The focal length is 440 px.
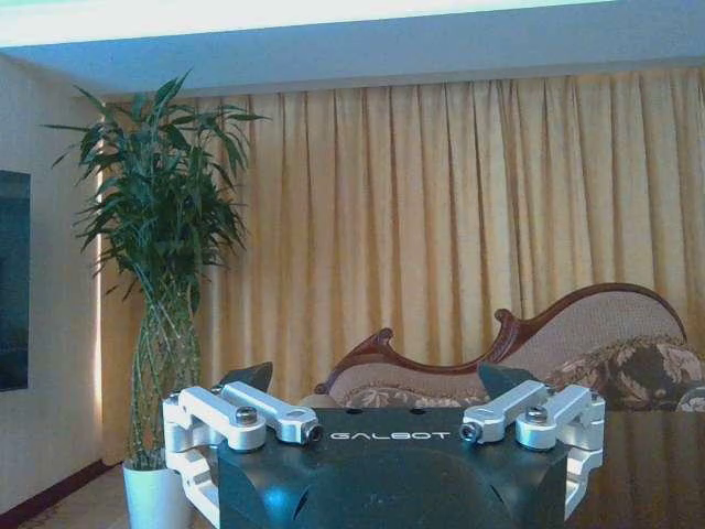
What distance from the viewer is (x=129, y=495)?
185.9 centimetres

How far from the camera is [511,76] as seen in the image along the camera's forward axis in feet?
8.543

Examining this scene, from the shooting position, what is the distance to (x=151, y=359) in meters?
2.058

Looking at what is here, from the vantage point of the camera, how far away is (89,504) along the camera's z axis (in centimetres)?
225.5

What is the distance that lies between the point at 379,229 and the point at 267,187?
0.749 m

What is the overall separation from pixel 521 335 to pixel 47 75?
9.102 ft

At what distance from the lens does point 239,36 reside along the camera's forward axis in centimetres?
200.2

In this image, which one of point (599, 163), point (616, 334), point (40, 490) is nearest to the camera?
point (616, 334)

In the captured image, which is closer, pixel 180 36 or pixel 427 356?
pixel 180 36

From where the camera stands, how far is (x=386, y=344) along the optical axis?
6.776 ft

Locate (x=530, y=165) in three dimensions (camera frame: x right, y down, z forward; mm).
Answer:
(1063, -629, 2608)

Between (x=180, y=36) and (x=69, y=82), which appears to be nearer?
(x=180, y=36)

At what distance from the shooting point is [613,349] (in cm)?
173.7

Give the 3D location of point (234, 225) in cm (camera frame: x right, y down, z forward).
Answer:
(-60.8, -22.7, 219.9)

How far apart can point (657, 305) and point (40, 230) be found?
10.056 feet

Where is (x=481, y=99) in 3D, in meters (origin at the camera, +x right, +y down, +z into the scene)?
(0.775, -1.034, 2.623)

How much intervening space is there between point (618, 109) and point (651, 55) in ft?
1.109

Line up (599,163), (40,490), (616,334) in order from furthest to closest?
(599,163) → (40,490) → (616,334)

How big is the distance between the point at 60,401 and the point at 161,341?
2.972ft

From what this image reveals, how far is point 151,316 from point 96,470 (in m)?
1.341

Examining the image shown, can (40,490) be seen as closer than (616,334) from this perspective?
No

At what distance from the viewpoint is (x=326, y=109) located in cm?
271.3

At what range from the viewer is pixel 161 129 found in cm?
211.7
